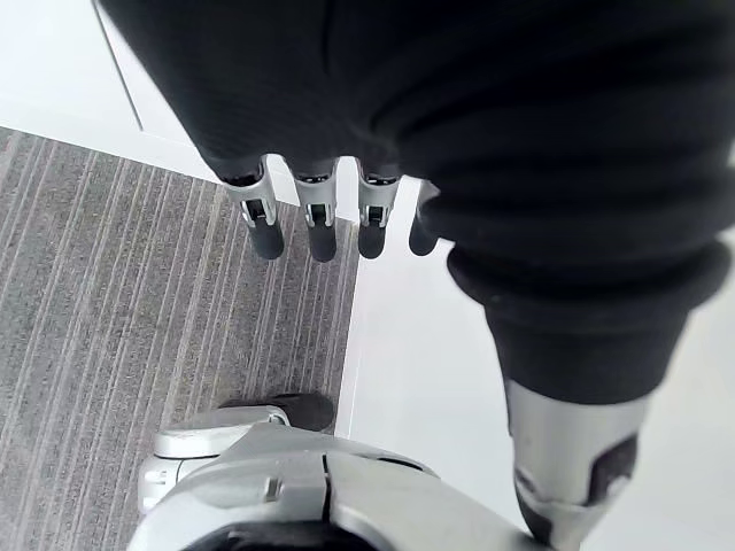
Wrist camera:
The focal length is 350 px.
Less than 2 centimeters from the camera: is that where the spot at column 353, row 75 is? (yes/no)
no
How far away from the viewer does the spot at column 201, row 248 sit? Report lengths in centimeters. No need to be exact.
54 centimeters
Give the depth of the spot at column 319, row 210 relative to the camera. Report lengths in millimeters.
169 millimeters
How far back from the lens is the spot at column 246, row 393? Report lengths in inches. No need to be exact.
21 inches
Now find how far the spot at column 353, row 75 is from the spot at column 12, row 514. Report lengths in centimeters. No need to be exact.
68 centimeters
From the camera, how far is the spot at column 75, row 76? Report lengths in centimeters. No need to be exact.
40 centimeters
